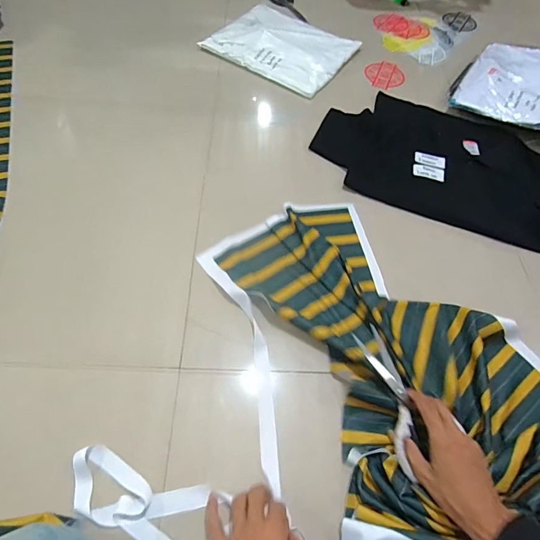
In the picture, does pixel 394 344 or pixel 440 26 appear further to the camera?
pixel 440 26

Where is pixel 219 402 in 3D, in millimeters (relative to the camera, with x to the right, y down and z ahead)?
(-72, 186, 526)

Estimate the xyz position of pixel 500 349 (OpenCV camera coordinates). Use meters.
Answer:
(0.368, 0.126, 0.603)

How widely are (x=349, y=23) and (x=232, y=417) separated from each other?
106.5 centimetres

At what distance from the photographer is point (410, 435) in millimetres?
479

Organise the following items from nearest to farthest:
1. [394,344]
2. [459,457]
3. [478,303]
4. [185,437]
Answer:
[459,457] → [185,437] → [394,344] → [478,303]

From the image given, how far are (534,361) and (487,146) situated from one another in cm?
46.6

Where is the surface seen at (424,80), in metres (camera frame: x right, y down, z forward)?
(0.417, -0.514, 1.015)

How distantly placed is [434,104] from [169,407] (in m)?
0.993

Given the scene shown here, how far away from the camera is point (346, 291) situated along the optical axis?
24.52 inches

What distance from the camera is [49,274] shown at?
62.7cm

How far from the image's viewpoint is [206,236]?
0.693 m

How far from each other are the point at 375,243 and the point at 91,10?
39.90 inches

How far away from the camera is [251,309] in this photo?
1.937 feet

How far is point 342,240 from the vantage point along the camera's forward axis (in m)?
0.700

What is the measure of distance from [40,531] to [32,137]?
714 mm

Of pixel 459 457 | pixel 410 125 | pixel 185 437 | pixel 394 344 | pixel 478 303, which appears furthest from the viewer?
pixel 410 125

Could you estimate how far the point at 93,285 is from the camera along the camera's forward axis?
63.6 cm

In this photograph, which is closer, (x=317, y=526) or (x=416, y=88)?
(x=317, y=526)

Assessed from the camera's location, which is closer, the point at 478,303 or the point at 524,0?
the point at 478,303

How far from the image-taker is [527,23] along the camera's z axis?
5.068 ft

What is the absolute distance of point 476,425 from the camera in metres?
0.527

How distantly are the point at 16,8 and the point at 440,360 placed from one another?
4.144 ft
